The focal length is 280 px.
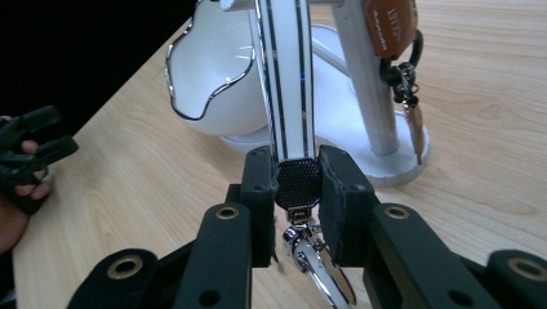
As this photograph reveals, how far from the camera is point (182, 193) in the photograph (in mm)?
287

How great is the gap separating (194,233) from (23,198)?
0.294 meters

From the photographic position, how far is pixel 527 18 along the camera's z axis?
22.0cm

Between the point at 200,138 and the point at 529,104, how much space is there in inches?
11.38

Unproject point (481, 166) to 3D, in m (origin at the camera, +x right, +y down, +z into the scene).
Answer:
(0.135, 0.008, 0.180)

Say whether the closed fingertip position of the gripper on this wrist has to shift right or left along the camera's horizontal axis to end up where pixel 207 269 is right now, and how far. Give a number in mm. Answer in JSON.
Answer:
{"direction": "left", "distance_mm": 21}

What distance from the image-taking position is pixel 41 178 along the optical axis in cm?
38.6

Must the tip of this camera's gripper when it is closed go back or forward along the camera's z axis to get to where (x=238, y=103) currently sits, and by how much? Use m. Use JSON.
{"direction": "forward", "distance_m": 0.091}

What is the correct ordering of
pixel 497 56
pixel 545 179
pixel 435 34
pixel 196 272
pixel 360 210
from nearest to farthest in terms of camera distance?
1. pixel 196 272
2. pixel 360 210
3. pixel 545 179
4. pixel 497 56
5. pixel 435 34

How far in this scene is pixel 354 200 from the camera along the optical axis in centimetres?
7.5

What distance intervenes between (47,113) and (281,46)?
46.3cm

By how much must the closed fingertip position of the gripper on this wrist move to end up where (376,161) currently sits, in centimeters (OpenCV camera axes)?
(6.4, -0.1, 8.6)

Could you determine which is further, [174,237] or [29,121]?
[29,121]

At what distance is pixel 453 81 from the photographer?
219 mm

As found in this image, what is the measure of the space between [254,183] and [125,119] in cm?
41.8

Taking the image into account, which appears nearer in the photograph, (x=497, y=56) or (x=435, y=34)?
(x=497, y=56)

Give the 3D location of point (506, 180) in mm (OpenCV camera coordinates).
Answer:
(142, 16, 170)

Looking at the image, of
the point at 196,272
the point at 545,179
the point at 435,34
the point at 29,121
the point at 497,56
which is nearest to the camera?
the point at 196,272

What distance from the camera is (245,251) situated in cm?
5.8

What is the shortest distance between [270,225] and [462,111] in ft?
0.641

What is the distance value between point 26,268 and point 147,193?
18.8 cm

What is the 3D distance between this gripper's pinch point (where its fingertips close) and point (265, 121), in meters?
0.123

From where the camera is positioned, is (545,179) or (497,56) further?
(497,56)

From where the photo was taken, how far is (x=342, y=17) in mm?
119

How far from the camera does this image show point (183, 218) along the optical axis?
10.58 inches

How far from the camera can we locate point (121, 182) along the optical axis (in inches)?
13.60

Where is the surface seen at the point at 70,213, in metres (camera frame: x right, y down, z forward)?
(-0.263, 0.077, 0.361)
